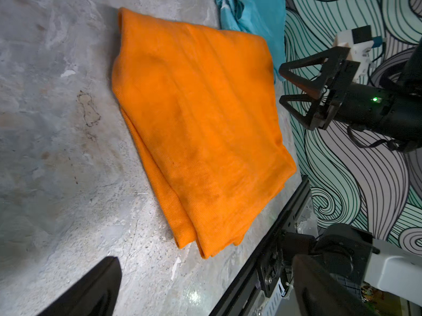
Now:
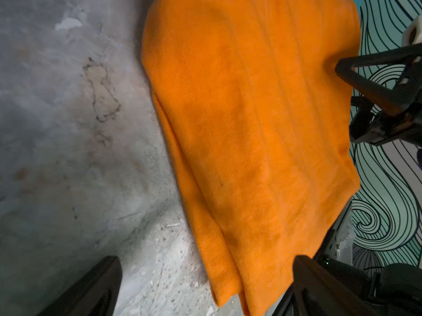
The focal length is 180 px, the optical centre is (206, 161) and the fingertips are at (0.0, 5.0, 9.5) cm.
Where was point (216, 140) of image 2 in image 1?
[165, 134]
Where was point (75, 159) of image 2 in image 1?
[75, 148]
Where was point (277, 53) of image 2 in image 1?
[208, 77]
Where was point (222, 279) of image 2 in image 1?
[180, 228]
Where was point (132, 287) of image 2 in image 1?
[116, 232]
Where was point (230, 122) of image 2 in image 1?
[174, 122]
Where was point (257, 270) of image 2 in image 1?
[203, 219]
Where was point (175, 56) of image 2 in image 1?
[132, 85]
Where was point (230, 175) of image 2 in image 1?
[178, 156]
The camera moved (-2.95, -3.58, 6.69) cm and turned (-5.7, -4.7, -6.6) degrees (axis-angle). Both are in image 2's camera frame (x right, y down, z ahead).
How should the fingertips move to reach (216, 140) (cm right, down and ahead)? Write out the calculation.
In image 1: (165, 134)
Lens distortion: small
With the camera's turn undone = (165, 134) rotated by (5.7, 4.7, 6.6) degrees = (184, 112)
Shift in x = 184 - 216 = -32 px
Pixels from centre = 184 - 206 = -22 px
Depth = (focal length * move right - pixels from centre * move ahead) / shift = (180 * (-2.95) - (-22) * 6.69) / (-32) = (-531 - (-147.18)) / (-32) = -383.82 / (-32) = 12.0 cm
Right of the camera = (x - centre x) * depth / focal length = (216 - 206) * 12.0 / 180 = 0.7 cm
Down from the camera = (y - centre y) * depth / focal length = (140 - 161) * 12.0 / 180 = -1.4 cm
From the fingertips = (right, down, depth) - fingertips = (0.7, -1.4, 12.0) - (0.0, 5.0, 9.5) = (0.7, -6.4, 2.5) cm
Between the fingers? no
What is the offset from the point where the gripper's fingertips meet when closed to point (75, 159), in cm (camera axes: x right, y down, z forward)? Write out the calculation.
In image 1: (75, 148)
Lens distortion: small
With the camera's turn undone = (75, 148) rotated by (5.7, 4.7, 6.6) degrees = (98, 117)
Shift in y = 117 - 159 = -42 px
Pixels from centre = 117 - 161 = -44 px
Depth = (focal length * move down - pixels from centre * move ahead) / shift = (180 * (-3.58) - (-44) * 6.69) / (-42) = (-644.4 - (-294.36)) / (-42) = -350.04 / (-42) = 8.3 cm
Right of the camera = (x - centre x) * depth / focal length = (75 - 206) * 8.3 / 180 = -6.0 cm
Down from the camera = (y - centre y) * depth / focal length = (159 - 161) * 8.3 / 180 = -0.1 cm
From the fingertips = (right, down, depth) - fingertips = (-6.0, -0.1, 8.3) - (0.0, 5.0, 9.5) = (-6.0, -5.1, -1.2) cm
Between the fingers? no
